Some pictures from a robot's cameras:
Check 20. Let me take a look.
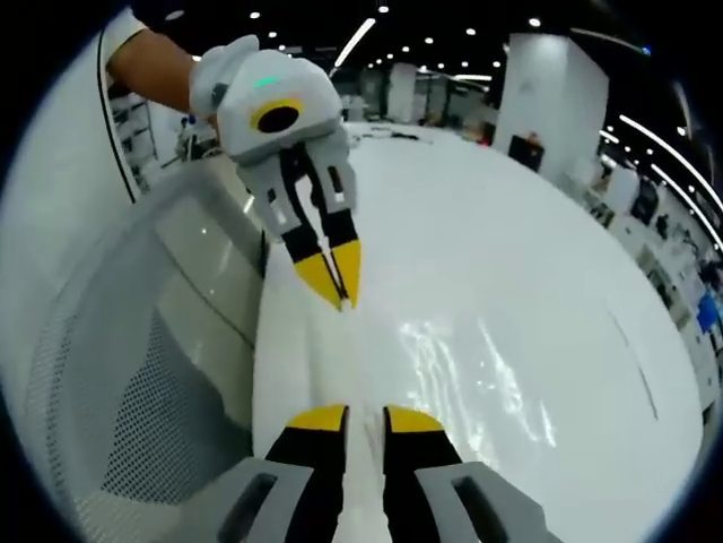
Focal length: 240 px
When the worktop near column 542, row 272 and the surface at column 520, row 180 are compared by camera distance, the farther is the surface at column 520, row 180.
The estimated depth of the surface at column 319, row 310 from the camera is 25.2 centimeters.
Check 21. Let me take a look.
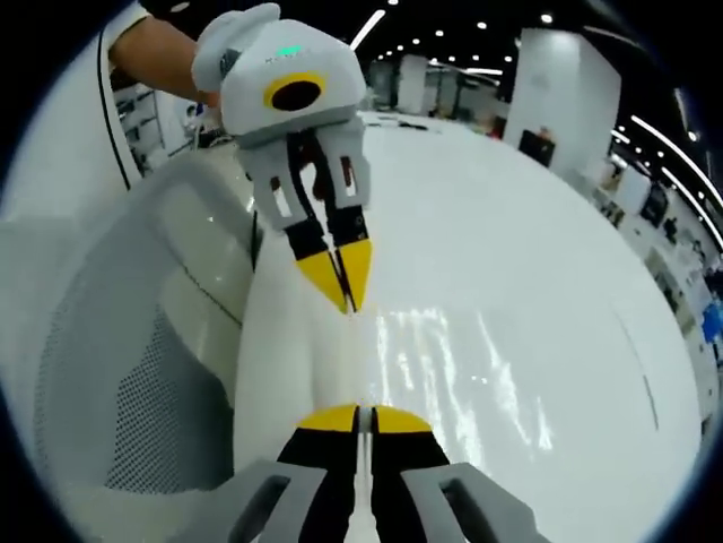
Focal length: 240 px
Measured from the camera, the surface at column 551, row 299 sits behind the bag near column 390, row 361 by 5.8 centimeters.
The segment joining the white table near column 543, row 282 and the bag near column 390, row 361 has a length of 27.0 centimeters.
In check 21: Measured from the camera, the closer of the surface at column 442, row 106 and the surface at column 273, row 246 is the surface at column 273, row 246.
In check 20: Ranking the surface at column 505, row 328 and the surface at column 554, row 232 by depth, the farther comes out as the surface at column 554, row 232.
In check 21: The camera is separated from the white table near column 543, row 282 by 28.1 centimeters.
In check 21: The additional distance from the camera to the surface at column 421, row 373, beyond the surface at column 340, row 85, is 10.8 centimeters.
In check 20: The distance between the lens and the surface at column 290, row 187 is 16.0 centimeters.
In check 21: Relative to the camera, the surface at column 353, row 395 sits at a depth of 18.1 centimeters.
